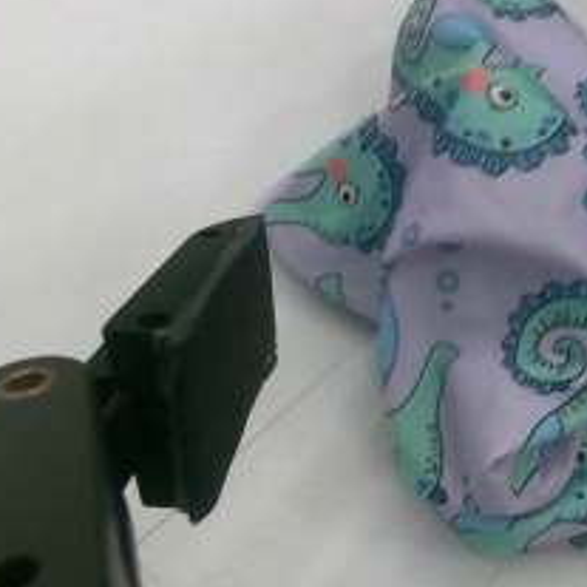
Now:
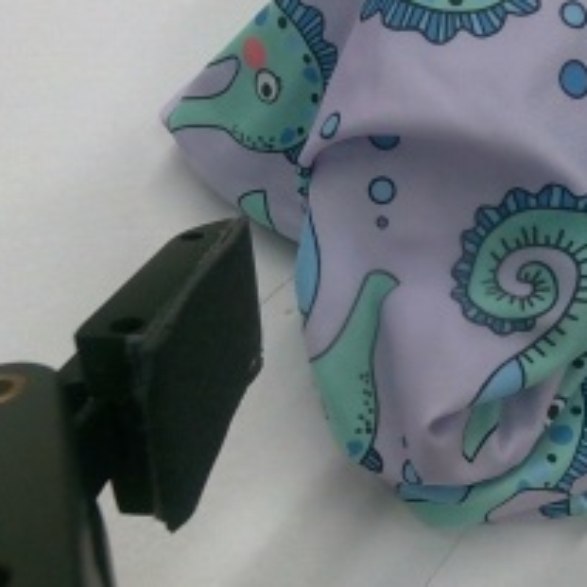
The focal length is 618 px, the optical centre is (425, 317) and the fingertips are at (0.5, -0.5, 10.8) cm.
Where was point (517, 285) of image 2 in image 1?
[554, 355]
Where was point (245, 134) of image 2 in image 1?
[326, 229]
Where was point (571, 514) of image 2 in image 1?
out of view
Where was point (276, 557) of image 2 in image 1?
[352, 578]
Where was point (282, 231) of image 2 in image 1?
[352, 306]
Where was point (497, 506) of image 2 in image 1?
[536, 536]
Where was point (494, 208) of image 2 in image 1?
[535, 296]
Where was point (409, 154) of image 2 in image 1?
[469, 256]
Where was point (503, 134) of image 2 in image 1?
[543, 243]
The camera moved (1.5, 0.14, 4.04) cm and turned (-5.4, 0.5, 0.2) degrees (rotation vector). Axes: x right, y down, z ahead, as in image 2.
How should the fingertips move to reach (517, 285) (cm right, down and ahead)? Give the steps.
In image 1: (554, 355)
Lens distortion: small
With the camera's turn undone = (554, 355) rotated by (5.4, -0.5, -0.2) degrees = (548, 296)
Disparity in x = 548 − 517 = 31 px
Pixels from centre = 548 − 425 = 123 px
Depth = (focal length × move right − pixels from centre × move ahead) ÷ disparity = (618 × 1.5 − 123 × 4.04) ÷ 31 = (927 − 496.92) ÷ 31 = 430.08 ÷ 31 = 13.9 cm
Right of the camera = (x − centre x) × depth ÷ focal length = (517 − 425) × 13.9 ÷ 618 = 2.1 cm
Down from the camera = (y − centre y) × depth ÷ focal length = (285 − 317) × 13.9 ÷ 618 = -0.7 cm
From the fingertips = (right, down, depth) − fingertips = (2.1, -0.7, 13.9) − (0.5, -0.5, 10.8) = (1.6, -0.2, 3.1) cm
Is that point where the fingertips would close? no
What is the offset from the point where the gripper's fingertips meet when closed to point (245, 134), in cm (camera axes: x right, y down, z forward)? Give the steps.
In image 1: (326, 229)
Lens distortion: small
With the camera's turn undone = (326, 229) rotated by (5.4, -0.5, -0.2) degrees = (318, 169)
Disparity in x = 318 − 245 = 73 px
Pixels from centre = 318 − 425 = -107 px
Depth = (focal length × move right − pixels from centre × move ahead) ÷ disparity = (618 × 1.5 − (-107) × 4.04) ÷ 73 = (927 − (-432.28)) ÷ 73 = 1359.28 ÷ 73 = 18.6 cm
Right of the camera = (x − centre x) × depth ÷ focal length = (245 − 425) × 18.6 ÷ 618 = -5.4 cm
Down from the camera = (y − centre y) × depth ÷ focal length = (134 − 317) × 18.6 ÷ 618 = -5.5 cm
From the fingertips = (right, down, depth) − fingertips = (-5.4, -5.5, 18.6) − (0.5, -0.5, 10.8) = (-5.9, -5.0, 7.8) cm
Is that point where the fingertips would close? no
